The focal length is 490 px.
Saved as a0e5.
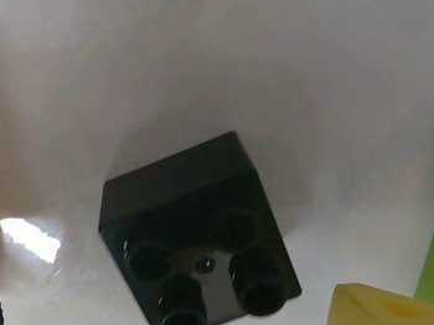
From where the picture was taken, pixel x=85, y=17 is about 9 cm away.
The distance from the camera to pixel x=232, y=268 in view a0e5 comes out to 10 cm.
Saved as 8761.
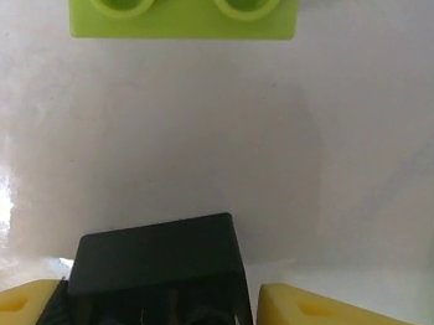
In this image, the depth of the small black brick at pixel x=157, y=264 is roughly 9 cm.
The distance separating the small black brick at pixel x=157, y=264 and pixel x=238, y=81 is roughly 4 cm.
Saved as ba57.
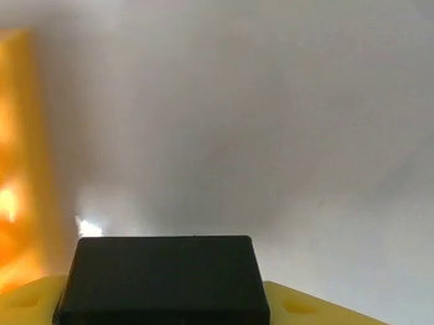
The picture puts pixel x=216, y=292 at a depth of 8 cm.
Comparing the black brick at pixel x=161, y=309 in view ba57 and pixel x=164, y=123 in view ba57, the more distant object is pixel x=164, y=123 in view ba57.
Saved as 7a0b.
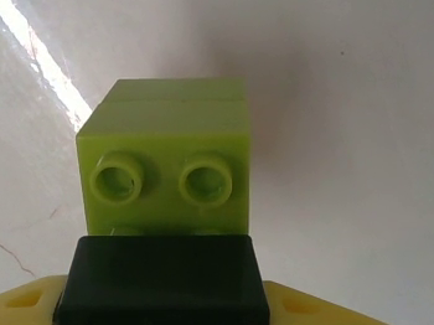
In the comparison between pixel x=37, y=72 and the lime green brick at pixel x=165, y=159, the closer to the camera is the lime green brick at pixel x=165, y=159.
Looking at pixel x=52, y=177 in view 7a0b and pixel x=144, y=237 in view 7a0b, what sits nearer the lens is pixel x=144, y=237 in view 7a0b.
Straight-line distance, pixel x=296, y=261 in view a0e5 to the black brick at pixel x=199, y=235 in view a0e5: 4 cm.
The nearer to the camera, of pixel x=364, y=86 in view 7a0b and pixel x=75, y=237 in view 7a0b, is pixel x=364, y=86 in view 7a0b.
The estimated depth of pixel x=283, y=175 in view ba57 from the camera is 11 cm.
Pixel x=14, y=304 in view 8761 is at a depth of 8 cm.
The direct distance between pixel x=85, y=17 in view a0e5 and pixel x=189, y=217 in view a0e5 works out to 4 cm.
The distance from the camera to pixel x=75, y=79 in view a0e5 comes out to 10 cm.
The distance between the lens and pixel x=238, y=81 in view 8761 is 9 cm.
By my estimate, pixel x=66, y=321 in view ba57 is 7 cm from the camera.
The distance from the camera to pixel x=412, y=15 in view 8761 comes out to 9 cm.
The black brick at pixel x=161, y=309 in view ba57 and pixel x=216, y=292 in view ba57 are 1 cm apart.
